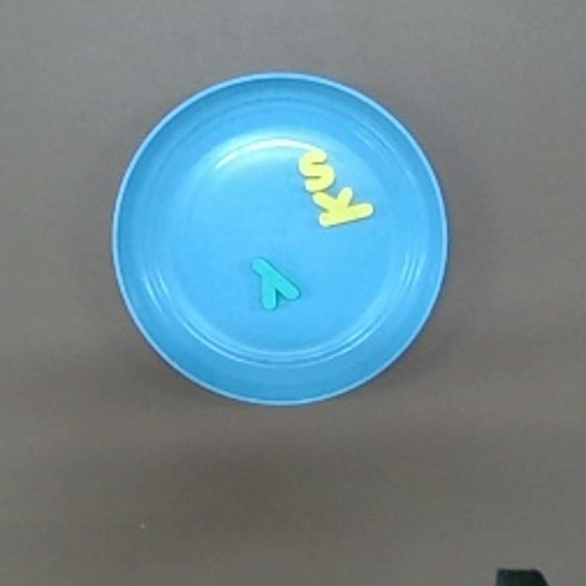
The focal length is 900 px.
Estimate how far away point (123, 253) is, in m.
0.529
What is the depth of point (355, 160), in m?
0.535
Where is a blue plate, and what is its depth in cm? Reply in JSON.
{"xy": [279, 218], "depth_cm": 54.1}
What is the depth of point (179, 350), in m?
0.539
